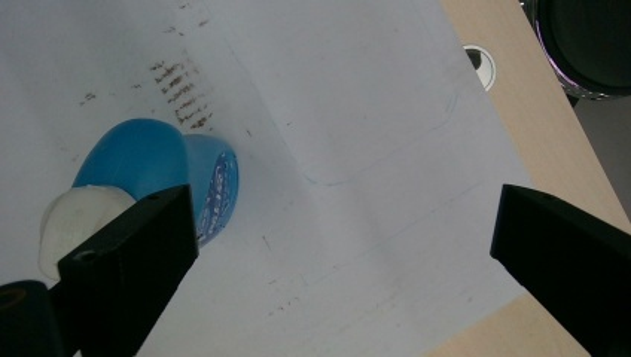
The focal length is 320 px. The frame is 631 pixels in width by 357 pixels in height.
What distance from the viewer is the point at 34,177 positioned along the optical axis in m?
0.302

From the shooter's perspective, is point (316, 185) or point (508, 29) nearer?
point (316, 185)

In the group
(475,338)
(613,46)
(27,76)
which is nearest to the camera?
(27,76)

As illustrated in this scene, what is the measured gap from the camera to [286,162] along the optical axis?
31.6 centimetres

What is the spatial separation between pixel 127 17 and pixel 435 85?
303mm

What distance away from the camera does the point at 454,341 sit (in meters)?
0.346

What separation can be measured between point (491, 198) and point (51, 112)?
43.8 cm

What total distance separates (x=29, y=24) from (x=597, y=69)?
0.860m

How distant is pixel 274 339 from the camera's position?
32.1cm

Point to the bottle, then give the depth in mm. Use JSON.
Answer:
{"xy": [152, 174], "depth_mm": 147}

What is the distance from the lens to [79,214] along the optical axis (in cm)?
11.8

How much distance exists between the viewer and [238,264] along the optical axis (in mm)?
317

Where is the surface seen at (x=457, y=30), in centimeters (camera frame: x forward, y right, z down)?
(33.9, 15.0, -15.6)

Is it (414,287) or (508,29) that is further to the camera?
(508,29)

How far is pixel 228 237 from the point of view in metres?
0.315

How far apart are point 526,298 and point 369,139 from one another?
0.796 feet

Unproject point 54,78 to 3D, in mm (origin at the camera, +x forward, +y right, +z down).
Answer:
(299, -243, -93)

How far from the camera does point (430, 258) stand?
1.078 feet
